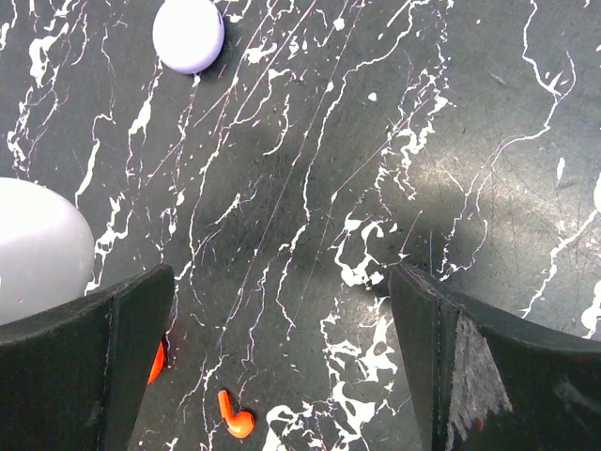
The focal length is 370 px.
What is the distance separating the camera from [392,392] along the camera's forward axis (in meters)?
0.214

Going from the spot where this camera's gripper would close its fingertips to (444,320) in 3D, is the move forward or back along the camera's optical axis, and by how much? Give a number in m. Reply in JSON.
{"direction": "back", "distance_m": 0.053}

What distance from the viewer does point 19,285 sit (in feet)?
0.252

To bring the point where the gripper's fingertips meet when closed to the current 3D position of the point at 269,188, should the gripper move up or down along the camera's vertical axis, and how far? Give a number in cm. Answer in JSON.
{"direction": "up", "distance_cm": 4.3}

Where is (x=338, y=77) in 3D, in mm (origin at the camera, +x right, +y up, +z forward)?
(22, 89, 217)

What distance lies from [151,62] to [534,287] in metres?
0.283

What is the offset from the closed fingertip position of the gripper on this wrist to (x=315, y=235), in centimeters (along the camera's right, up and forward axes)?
(1.7, 1.3, 7.7)

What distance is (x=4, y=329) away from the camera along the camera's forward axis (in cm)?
7.9

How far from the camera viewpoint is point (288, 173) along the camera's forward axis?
0.758 ft

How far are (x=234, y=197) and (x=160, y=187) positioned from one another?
63 mm

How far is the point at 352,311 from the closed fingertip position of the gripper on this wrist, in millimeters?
87

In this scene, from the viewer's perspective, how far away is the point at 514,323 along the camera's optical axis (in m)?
0.084

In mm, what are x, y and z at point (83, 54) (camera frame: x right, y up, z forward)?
(-172, 138, 289)

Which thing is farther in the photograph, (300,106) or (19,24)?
(19,24)

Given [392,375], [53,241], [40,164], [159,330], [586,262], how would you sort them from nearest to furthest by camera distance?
[53,241]
[159,330]
[586,262]
[392,375]
[40,164]

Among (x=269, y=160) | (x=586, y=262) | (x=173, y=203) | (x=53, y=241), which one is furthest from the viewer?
(x=173, y=203)

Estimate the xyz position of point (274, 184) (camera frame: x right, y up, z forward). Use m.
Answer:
(-0.017, 0.028, 0.235)

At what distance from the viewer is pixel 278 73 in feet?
0.756

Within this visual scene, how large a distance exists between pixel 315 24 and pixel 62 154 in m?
0.230

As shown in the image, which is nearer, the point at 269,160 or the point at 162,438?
the point at 269,160

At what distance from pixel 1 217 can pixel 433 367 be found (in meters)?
0.114

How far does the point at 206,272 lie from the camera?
25.7 cm

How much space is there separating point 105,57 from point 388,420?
32.3 centimetres

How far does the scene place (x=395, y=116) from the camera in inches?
8.12

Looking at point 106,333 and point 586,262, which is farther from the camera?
point 586,262

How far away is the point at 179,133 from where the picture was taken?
259mm

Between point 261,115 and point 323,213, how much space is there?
0.075m
